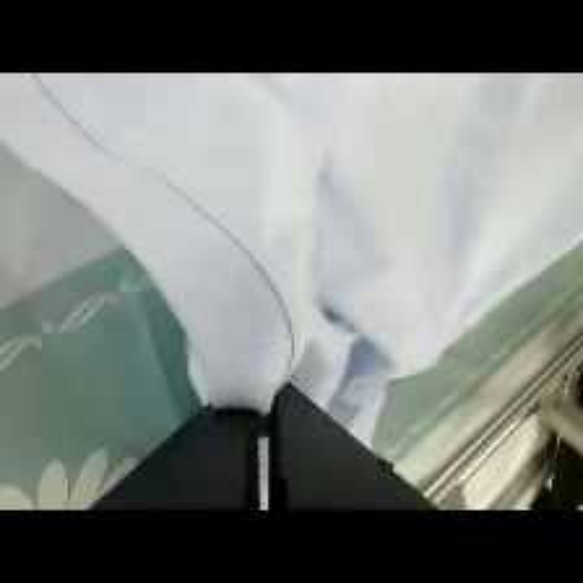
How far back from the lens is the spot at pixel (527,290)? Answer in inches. It's about 20.6 in away.
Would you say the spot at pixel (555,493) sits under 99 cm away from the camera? Yes
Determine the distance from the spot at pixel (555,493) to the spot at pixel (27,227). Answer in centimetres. Roughly 66.5 cm in a straight line.
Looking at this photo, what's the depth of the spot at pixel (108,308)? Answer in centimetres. Looks like 26.2 cm.
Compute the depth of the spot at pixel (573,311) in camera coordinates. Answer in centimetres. 61.1 cm.
